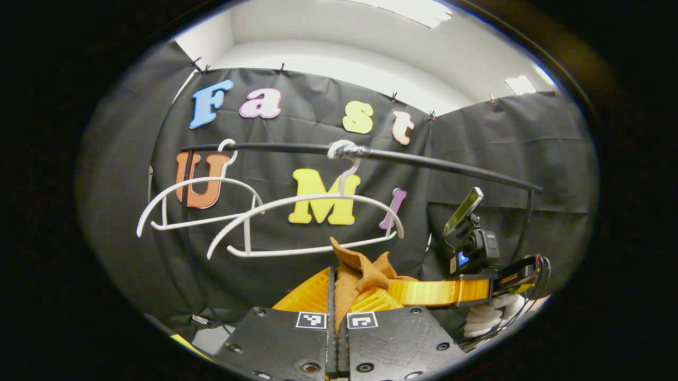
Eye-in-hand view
how much further is the spot at x=422, y=279 than the spot at x=402, y=317 from the cam
Report lengths in millimeters. No need to be exact. Spell it out.

nine hundred nine millimetres

Is the spot at x=250, y=178 more remote from the camera than the spot at x=473, y=182?

nope

Which is further into the scene, the spot at x=210, y=145 or the spot at x=430, y=250?

the spot at x=430, y=250

Given 300 millimetres, is the spot at x=280, y=160 nearer the camera than that?

nope

